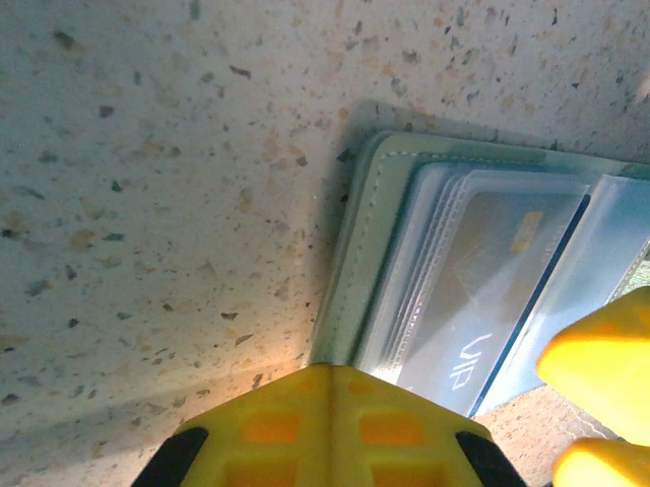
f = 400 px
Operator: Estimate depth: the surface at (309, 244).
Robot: approximately 7.8 cm
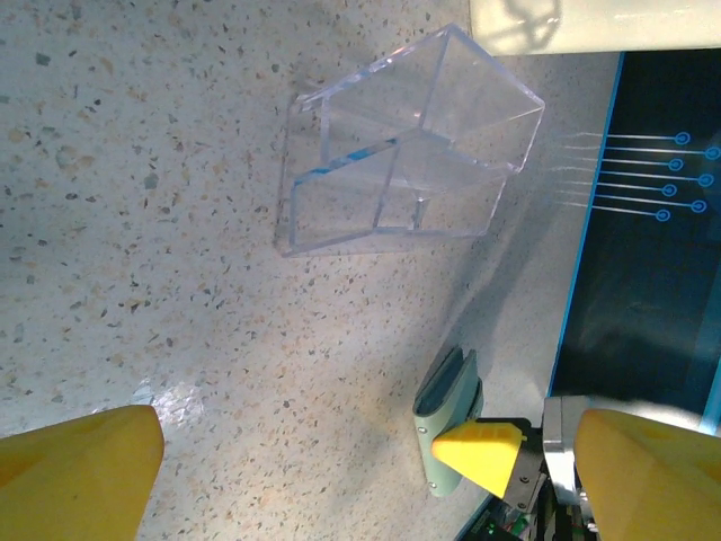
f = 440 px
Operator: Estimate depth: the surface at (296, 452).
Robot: approximately 21.8 cm
